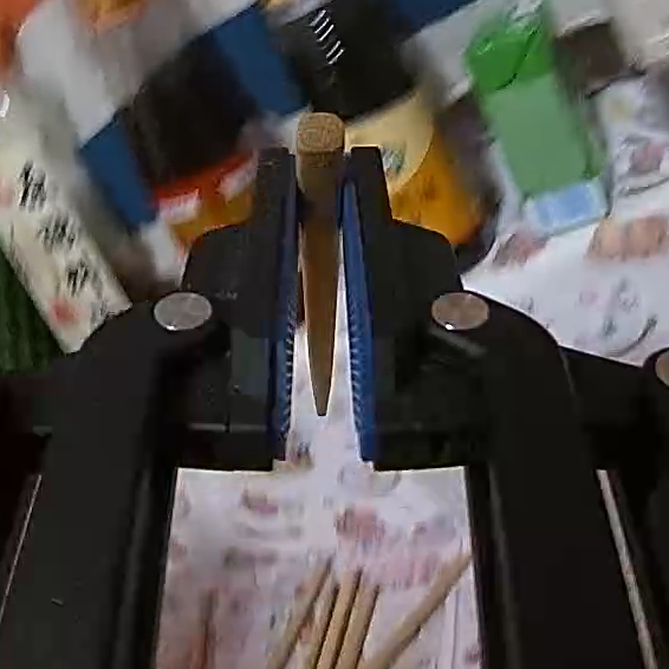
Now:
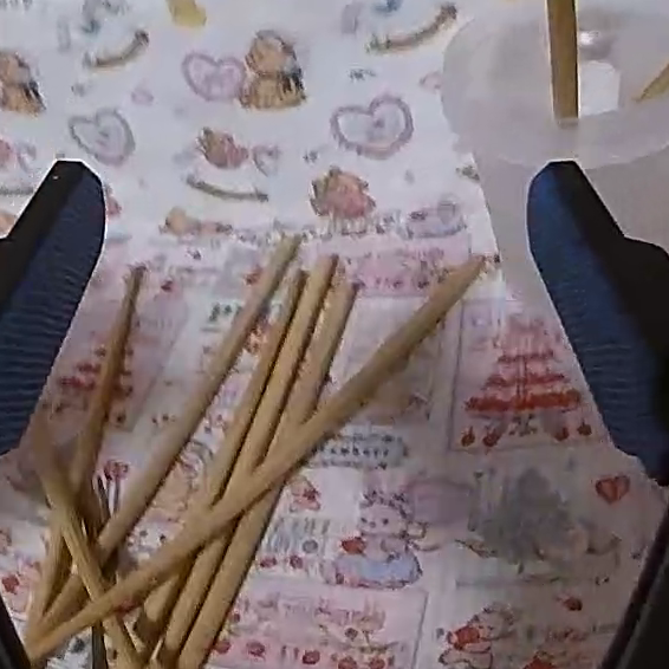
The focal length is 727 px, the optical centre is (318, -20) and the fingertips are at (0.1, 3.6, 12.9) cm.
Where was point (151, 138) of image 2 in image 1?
[203, 501]
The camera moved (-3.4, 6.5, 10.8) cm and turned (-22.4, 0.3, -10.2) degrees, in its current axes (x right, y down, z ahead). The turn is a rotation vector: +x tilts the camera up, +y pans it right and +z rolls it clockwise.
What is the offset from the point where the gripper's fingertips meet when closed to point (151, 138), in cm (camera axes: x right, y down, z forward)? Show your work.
In image 1: (203, 501)
Lens distortion: too large to triangulate
Depth: about 33.5 cm
Right of the camera: about -7.9 cm
Down from the camera: about 7.5 cm
Offset = (right, down, depth) - fingertips = (-7.9, 7.5, 33.5) - (0.1, 3.6, 12.9) = (-8.0, 3.9, 20.6) cm
Is that point where the fingertips would close? no
